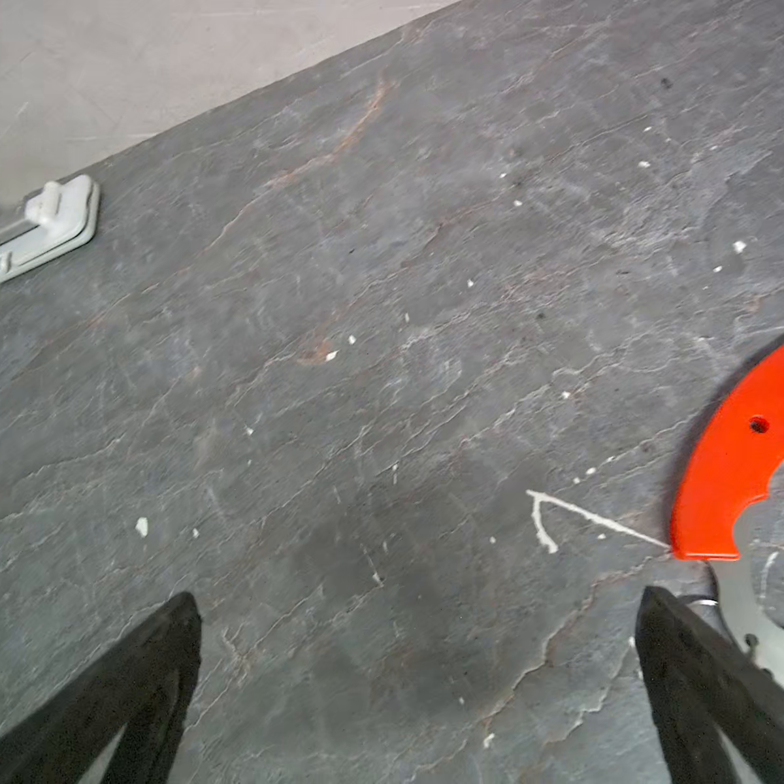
> Relative to the TCP, is the curved red plastic bar near [757, 423] off to the right? Answer yes or no.
yes
> how far forward must the claw go to be level with the curved red plastic bar near [757, 423]
Give it in m. Digits only.
0.092
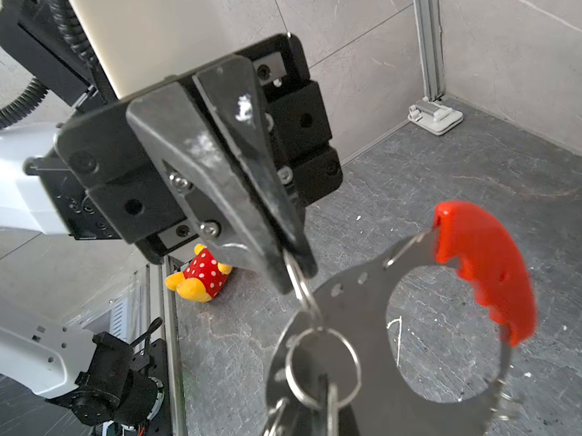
> Relative to the TCP, is the red handle near [475, 240] off to the right? Answer yes or no.
yes
> how far forward must the claw go to be level with the red handle near [475, 240]
Give it in m. Digits only.
0.040
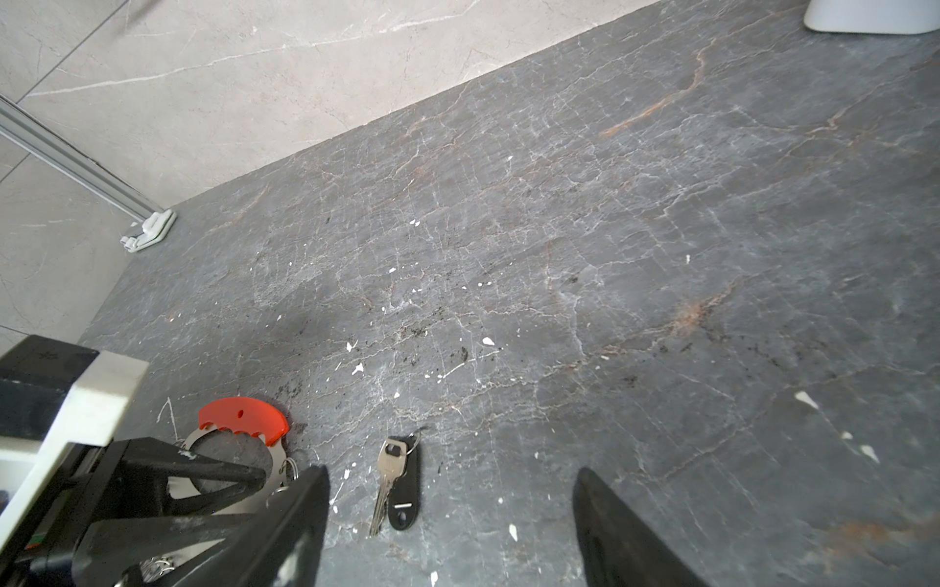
> Relative to the TCP, is the key near [393, 455] off to the right? Answer yes or no.
no
> how far forward must the claw go to be level with the key near [393, 455]
Give it in m. Digits only.
0.091
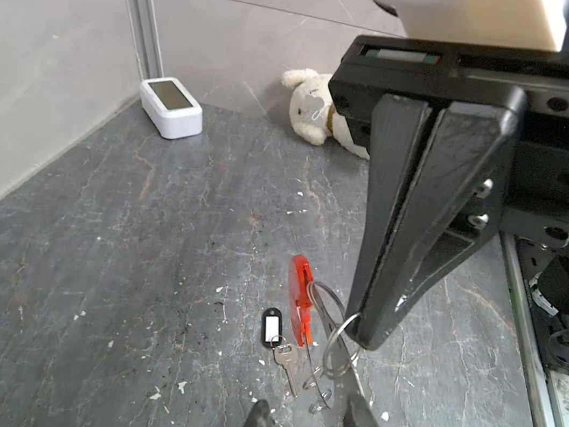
> Relative to the TCP, is the silver key near [286, 356] off to the right? Answer yes or no.
no
> how far forward must the claw go to be level with the silver key near [286, 356]
Give it in m. Digits only.
0.224
